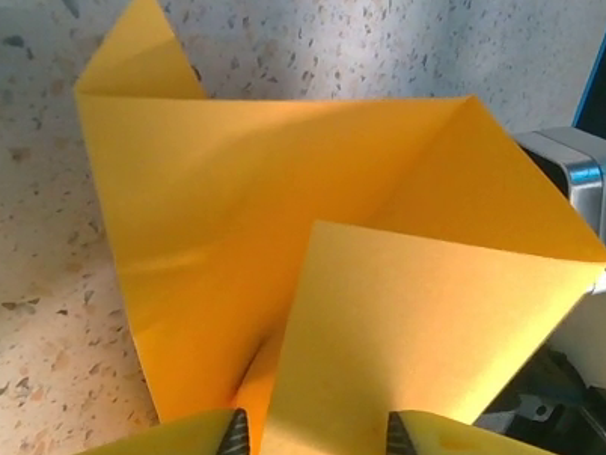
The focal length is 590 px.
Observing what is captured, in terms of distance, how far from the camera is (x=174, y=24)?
102 mm

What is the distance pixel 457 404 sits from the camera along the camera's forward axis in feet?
0.311

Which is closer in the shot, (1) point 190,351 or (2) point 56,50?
(2) point 56,50

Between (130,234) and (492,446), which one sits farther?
(130,234)

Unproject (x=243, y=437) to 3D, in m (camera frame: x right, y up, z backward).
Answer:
(-0.009, -0.032, -0.088)

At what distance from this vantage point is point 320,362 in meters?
0.086

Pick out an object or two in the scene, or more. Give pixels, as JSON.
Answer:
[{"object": "paper", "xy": [281, 223]}]

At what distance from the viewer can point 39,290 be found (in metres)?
0.100

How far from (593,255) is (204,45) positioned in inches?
3.02

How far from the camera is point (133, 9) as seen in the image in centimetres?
9.3

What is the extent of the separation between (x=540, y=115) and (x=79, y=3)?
375 millimetres

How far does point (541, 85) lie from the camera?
0.368m

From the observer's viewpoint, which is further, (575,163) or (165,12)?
(575,163)

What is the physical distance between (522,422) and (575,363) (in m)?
0.039

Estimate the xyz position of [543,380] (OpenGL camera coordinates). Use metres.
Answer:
(0.070, -0.045, -0.170)

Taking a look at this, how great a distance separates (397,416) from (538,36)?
28.7cm

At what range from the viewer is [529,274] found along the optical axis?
0.274 feet

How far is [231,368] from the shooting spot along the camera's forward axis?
13.9 centimetres
